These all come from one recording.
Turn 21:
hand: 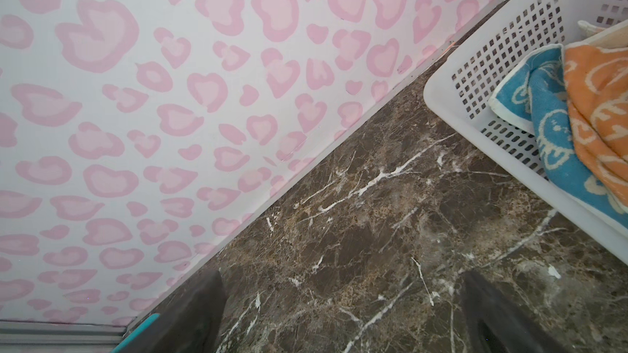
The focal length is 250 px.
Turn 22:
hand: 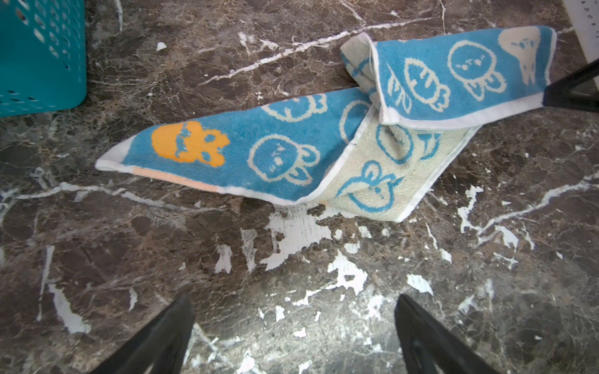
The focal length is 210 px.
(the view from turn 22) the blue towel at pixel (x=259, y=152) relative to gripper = Left 3 cm, up 3 cm and forward 12 cm
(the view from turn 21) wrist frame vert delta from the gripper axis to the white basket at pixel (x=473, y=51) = Up 5 cm
